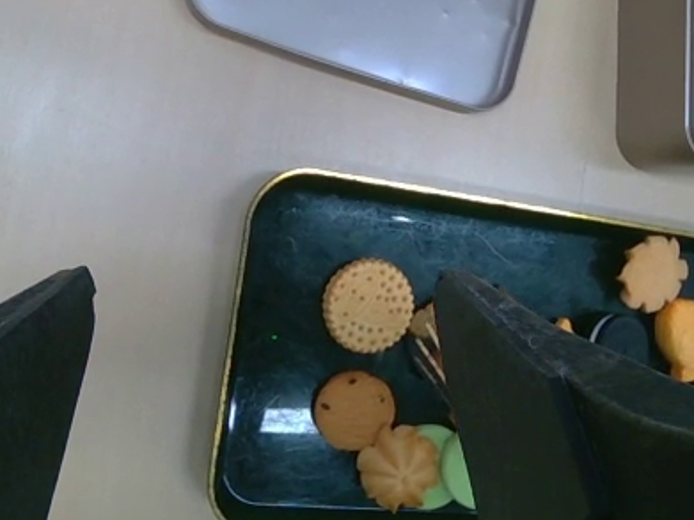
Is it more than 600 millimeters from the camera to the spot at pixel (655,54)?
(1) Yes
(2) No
2

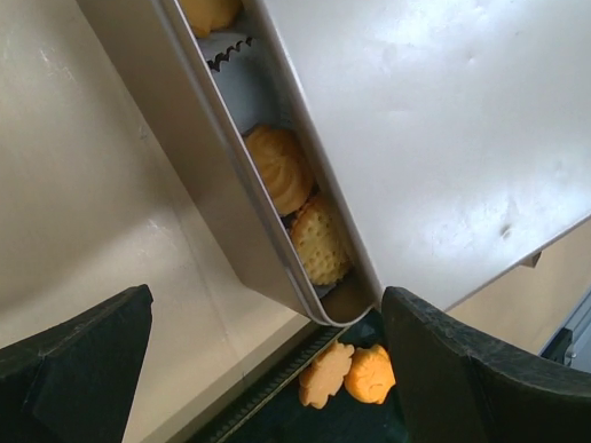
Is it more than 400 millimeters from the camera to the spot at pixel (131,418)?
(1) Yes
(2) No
2

